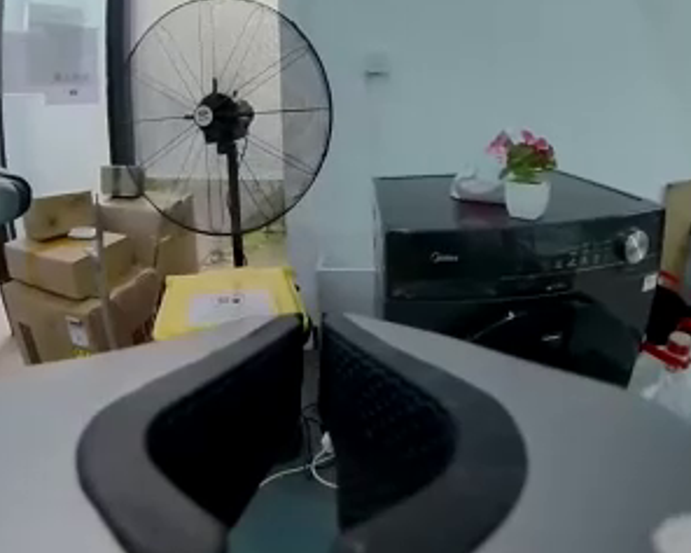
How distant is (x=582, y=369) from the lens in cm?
74.1

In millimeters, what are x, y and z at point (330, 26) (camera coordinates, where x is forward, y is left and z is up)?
(1062, 43, 896)

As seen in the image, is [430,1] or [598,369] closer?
[598,369]

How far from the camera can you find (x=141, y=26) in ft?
4.380

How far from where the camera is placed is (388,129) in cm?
123.6

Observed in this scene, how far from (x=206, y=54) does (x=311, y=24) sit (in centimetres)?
43.1

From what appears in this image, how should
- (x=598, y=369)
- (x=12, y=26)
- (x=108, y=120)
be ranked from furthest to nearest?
(x=108, y=120), (x=12, y=26), (x=598, y=369)

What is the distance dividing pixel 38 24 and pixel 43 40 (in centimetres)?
8.4

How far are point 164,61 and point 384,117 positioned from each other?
824 mm

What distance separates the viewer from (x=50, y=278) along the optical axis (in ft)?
3.310

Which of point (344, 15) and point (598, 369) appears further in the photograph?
point (344, 15)

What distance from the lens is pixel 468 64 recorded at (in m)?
1.110

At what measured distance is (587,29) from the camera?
40.09 inches

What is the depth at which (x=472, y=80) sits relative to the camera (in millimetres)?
1137

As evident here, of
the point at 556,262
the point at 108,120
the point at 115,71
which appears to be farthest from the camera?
the point at 108,120

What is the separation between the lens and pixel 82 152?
1.503 meters

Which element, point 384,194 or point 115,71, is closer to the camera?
point 384,194

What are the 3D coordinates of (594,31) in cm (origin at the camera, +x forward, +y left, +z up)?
(102.1, -103.3, 86.5)

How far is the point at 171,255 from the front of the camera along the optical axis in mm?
1378

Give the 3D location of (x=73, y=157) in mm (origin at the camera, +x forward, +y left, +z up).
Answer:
(1463, 1417, 516)

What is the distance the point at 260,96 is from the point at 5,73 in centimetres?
122.8

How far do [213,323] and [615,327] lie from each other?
34.88 inches

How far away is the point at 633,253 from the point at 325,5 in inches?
47.87
